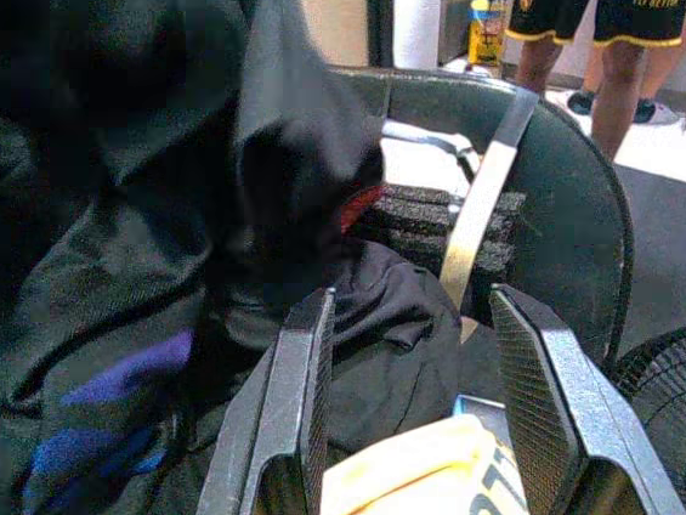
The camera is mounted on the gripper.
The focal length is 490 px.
camera-to-point at (661, 383) distance: 39 cm
farther target (the point at (469, 207), the point at (614, 128)): The point at (614, 128)
viewer distance to the point at (454, 514): 17 cm
the point at (385, 124) distance to camera: 37 cm
